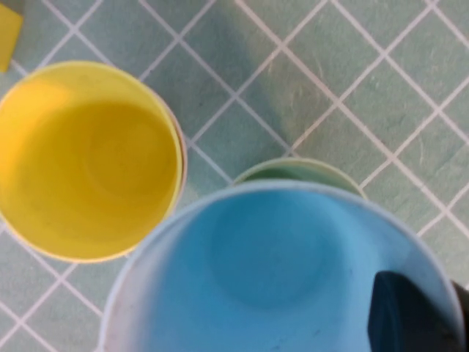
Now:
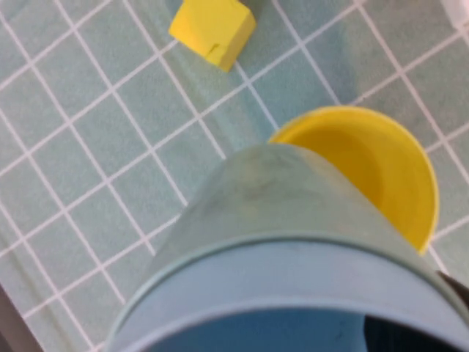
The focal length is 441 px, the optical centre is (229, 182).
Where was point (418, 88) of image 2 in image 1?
[199, 51]
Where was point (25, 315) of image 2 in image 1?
out of view
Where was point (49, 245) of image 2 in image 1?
out of view
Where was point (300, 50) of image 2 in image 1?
[74, 35]
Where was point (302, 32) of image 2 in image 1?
[72, 17]
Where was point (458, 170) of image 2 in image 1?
[256, 122]
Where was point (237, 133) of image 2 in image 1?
hidden
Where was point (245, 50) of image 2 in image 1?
[20, 47]
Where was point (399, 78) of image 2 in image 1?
[178, 44]
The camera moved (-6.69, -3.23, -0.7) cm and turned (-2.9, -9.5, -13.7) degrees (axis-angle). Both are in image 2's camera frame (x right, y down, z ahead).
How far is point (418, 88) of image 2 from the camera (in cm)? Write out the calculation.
In image 1: (199, 51)
Lens distortion: small
Without the rotation = (199, 51) rotated by (2.9, 9.5, 13.7) degrees = (307, 31)
Parallax in x = 307 - 418 = -111 px
Pixels from centre = 307 - 229 = 78 px
Depth = (focal length × move right - pixels from centre × move ahead) / parallax = (441 × (-6.69) - 78 × (-0.7)) / (-111) = (-2950.29 - (-54.6)) / (-111) = -2895.69 / (-111) = 26.1 cm
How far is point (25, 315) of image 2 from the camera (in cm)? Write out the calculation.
In image 1: out of view, so can't triangulate
Depth by eye ≈ 34.3 cm
